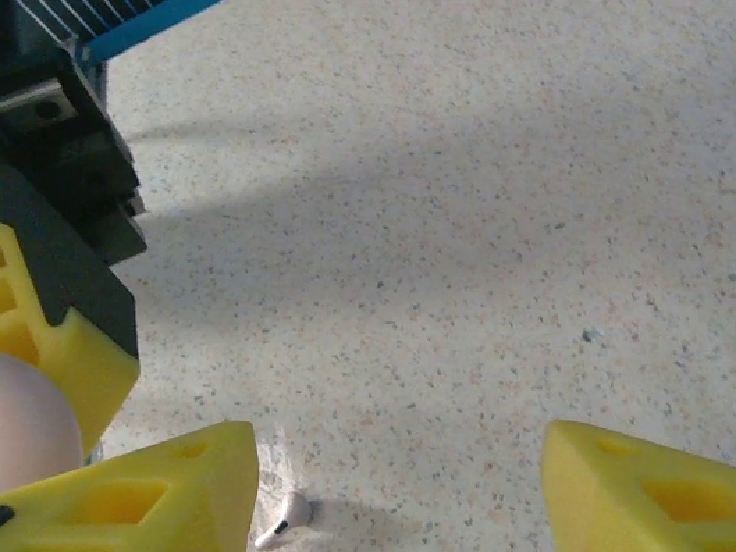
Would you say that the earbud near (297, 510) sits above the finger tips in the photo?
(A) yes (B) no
B
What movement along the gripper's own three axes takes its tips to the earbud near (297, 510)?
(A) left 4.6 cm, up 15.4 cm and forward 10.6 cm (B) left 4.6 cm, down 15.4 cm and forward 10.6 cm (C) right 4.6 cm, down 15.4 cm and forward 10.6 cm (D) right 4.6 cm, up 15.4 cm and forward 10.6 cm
B
